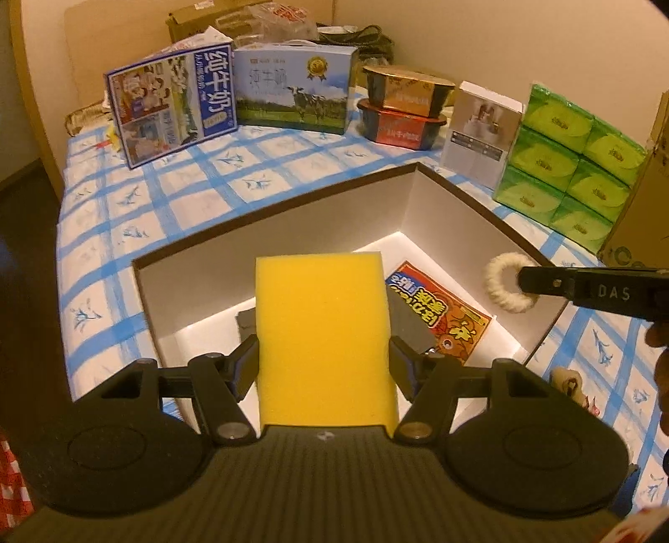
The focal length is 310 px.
dist the spot at 185,133 to the spot at 120,321 in cm? Leave out the unit.
46.3
Could you tell me how far apart the green tissue multipack at 573,163 and the spot at 225,11 really are in cm? Leave out the unit.
121.8
Locate the yellow sponge and estimate the distance from the camera (cm).
324,338, 14.5cm
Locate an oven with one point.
Not visible.
Where in the image do you see the red-orange printed packet, and how far from the camera (in cm)?
439,311, 35.2cm
